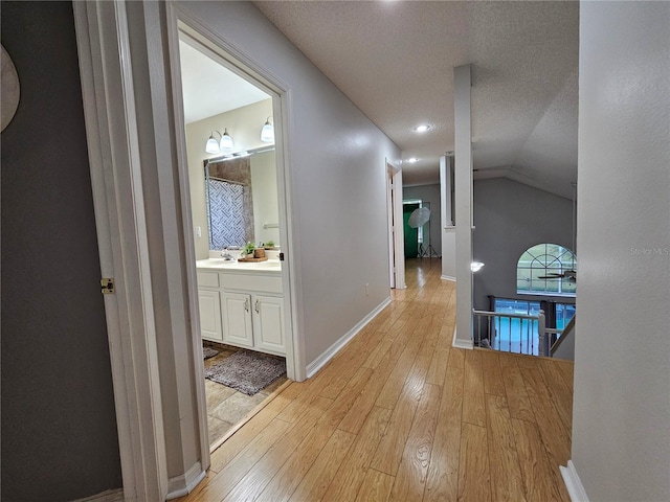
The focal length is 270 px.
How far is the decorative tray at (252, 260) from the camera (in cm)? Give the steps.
Edge pixels: (237, 259), (268, 259)
Physical size: about 31.0 cm
Size in pixels = 268 - 237 = 31 px
Depth = focal length * physical size / size in pixels = 270 * 31.0 / 31 = 270.0 cm
